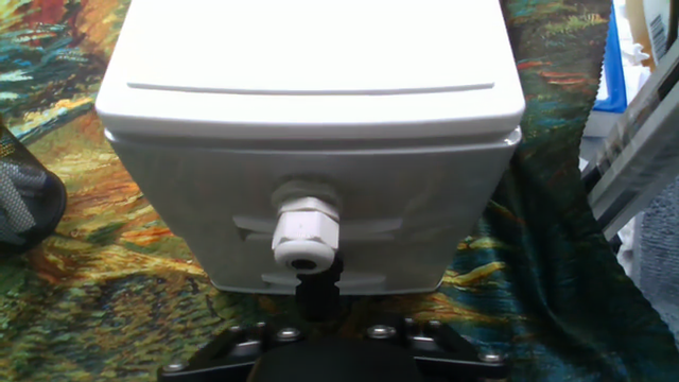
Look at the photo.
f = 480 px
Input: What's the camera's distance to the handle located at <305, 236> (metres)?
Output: 0.194m
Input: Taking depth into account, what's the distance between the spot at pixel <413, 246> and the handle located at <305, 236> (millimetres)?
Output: 103mm
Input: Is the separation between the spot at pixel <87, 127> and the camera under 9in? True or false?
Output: false
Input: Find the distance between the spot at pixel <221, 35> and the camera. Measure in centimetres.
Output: 20.3cm
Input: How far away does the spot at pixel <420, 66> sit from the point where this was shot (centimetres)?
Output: 19.6cm
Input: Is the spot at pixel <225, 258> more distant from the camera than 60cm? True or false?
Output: false
